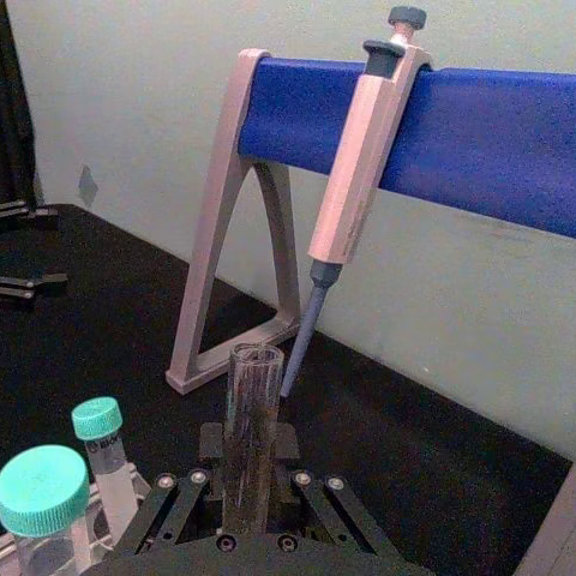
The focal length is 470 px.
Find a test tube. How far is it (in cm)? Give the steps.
Position in the image: (256, 461)
Opposite edges: (223, 436), (274, 441)
Size in pixels = sqrt((274 - 223)**2 + (441 - 436)**2) = 51 px
Physical size ~ 1.5 cm
Distance = focal length * physical size / size in pixels = 470 * 1.5 / 51 = 13.8 cm
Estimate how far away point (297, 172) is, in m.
0.481
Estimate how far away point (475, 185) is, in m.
0.237
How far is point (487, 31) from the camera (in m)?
0.319
